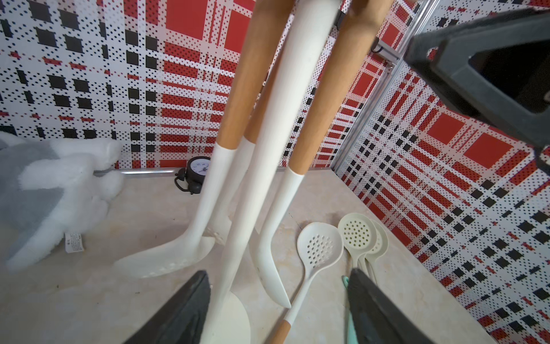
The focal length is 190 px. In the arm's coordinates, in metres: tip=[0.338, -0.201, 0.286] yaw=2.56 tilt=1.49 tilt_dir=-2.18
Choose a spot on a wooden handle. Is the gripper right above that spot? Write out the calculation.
Wooden handle: at (375, 11)
Where the gripper would land: below the picture
Error right in the picture ≈ 0.012 m
Error up in the picture ≈ 0.073 m
Picture right, in the arm's axes = (cos(yaw), sin(yaw)) = (cos(2.56), sin(2.56)) = (-0.836, 0.549)
Picture up, in the arm's axes = (-sin(yaw), cos(yaw)) = (-0.549, -0.836)
Move = error right × picture right + error up × picture up = 0.012 × (-0.836, 0.549) + 0.073 × (-0.549, -0.836) = (-0.050, -0.054) m
New position = tip + move = (0.338, -0.201) + (-0.050, -0.054) = (0.288, -0.255) m
Length of the move = √((-0.050)² + (-0.054)²) = 0.074 m
Lined up (within 0.02 m)? 0.074 ≥ 0.02, so no
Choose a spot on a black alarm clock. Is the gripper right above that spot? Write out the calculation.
Black alarm clock: at (193, 172)
Where the gripper would land: below the picture
Error right in the picture ≈ -0.143 m
Error up in the picture ≈ 0.352 m
Picture right, in the arm's axes = (cos(yaw), sin(yaw)) = (cos(2.56), sin(2.56)) = (-0.836, 0.549)
Picture up, in the arm's axes = (-sin(yaw), cos(yaw)) = (-0.549, -0.836)
Move = error right × picture right + error up × picture up = -0.143 × (-0.836, 0.549) + 0.352 × (-0.549, -0.836) = (-0.074, -0.373) m
New position = tip + move = (0.338, -0.201) + (-0.074, -0.373) = (0.264, -0.574) m
Length of the move = √((-0.074)² + (-0.373)²) = 0.380 m
Lined up (within 0.02 m)? 0.380 ≥ 0.02, so no
